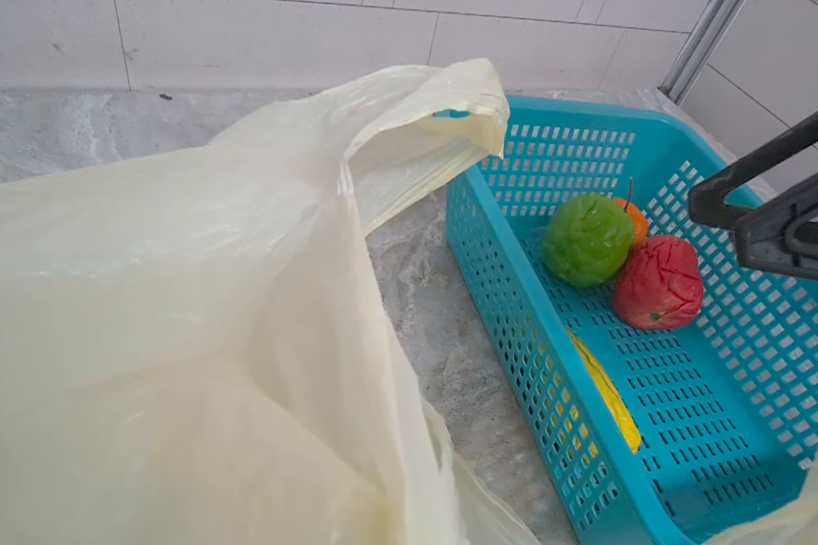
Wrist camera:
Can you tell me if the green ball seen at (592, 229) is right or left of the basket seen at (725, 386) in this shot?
left
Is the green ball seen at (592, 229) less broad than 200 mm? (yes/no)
yes
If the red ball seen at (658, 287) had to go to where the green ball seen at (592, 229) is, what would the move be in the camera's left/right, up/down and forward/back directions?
left: 52 mm, up: 51 mm, forward: 21 mm
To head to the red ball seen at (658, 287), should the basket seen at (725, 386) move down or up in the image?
up
